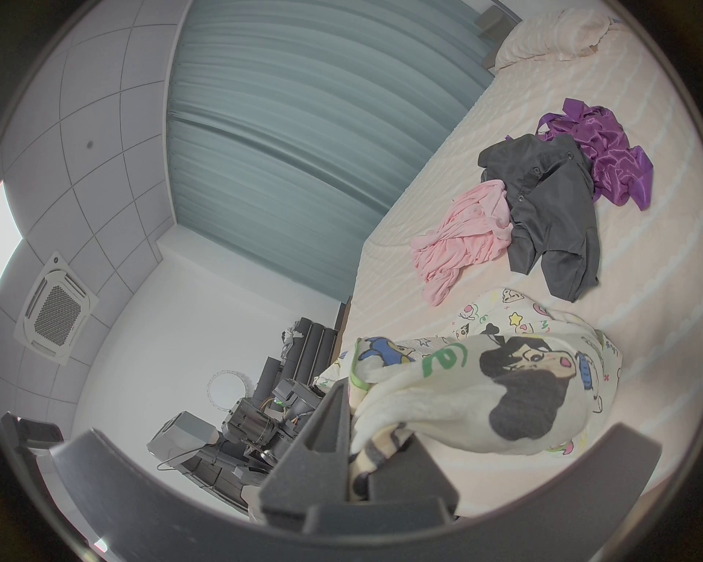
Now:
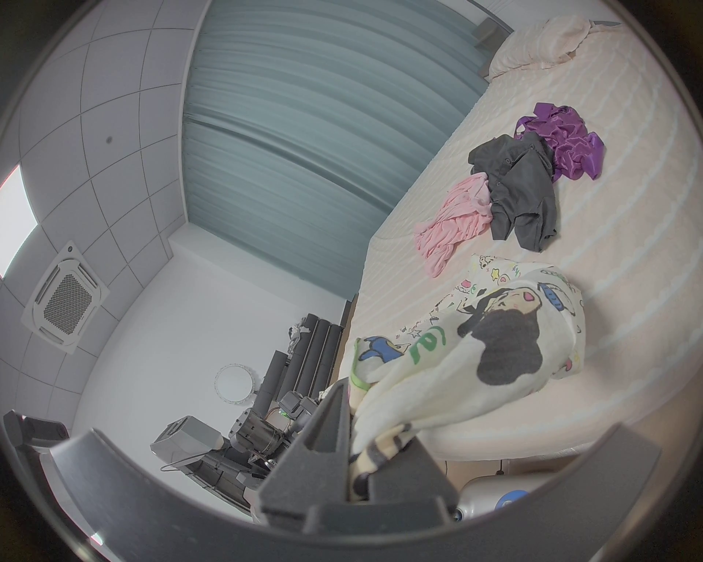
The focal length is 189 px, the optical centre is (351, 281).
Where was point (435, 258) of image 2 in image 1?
[437, 284]
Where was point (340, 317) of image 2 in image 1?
[334, 320]
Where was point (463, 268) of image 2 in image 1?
[471, 300]
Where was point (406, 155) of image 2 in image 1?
[403, 152]
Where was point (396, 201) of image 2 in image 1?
[392, 202]
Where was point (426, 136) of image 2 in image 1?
[425, 131]
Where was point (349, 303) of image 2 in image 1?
[343, 305]
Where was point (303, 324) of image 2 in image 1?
[296, 328]
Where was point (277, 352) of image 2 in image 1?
[269, 359]
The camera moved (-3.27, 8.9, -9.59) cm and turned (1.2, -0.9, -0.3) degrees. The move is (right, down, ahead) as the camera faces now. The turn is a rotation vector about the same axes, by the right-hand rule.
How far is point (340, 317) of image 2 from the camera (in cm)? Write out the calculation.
Same point in image 1: (334, 320)
Lens distortion: small
With the camera's turn undone = (334, 320) rotated by (-1.2, 0.9, 0.3) degrees = (337, 324)
Disparity in y = 324 - 317 = 7 px, too small to triangulate
Depth ≈ 270.2 cm
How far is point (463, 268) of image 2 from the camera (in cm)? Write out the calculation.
Same point in image 1: (471, 300)
Lens distortion: too large to triangulate
Depth ≈ 46.1 cm
